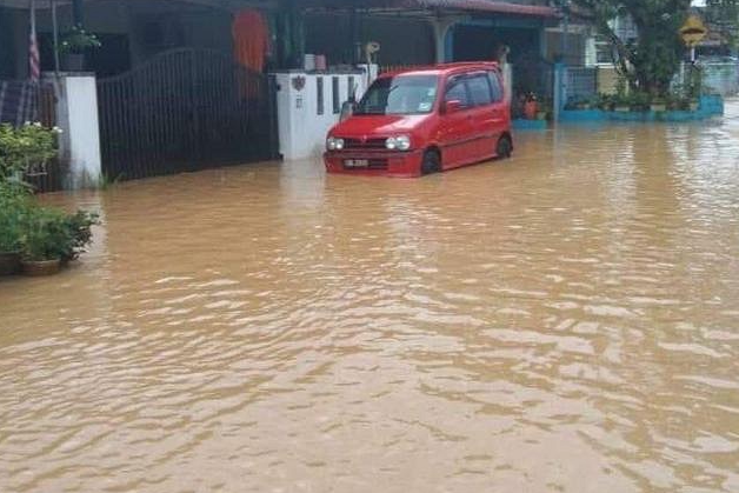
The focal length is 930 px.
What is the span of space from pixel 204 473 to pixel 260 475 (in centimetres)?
26

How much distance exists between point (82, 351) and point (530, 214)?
622 centimetres

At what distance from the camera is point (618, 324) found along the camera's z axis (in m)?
6.34

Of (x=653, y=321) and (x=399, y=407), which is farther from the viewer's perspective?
(x=653, y=321)

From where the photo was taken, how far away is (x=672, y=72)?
26598 millimetres

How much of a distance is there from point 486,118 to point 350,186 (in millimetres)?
3526

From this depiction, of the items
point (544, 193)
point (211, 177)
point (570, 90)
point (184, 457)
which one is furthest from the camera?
point (570, 90)

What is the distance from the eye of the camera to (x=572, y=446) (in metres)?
4.44

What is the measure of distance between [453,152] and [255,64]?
5.93 m

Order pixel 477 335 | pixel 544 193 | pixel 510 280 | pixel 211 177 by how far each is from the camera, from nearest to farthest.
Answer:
pixel 477 335, pixel 510 280, pixel 544 193, pixel 211 177

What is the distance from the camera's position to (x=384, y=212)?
11.1 meters

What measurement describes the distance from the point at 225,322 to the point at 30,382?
1497 millimetres

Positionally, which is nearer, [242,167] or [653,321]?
[653,321]

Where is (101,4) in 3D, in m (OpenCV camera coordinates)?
(-5.43, -4.92, 18.61)

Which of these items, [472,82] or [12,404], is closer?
[12,404]

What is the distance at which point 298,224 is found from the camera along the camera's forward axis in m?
10.4

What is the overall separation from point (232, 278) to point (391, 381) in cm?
290

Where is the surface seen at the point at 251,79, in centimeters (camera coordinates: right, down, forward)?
(-213, -300, 1654)

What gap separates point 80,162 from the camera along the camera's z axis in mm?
13075

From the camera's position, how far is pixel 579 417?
4.78 metres

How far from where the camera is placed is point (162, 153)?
14.7m

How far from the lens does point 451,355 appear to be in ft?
18.8

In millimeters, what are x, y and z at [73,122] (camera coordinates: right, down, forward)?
(-4129, -1724, 12859)
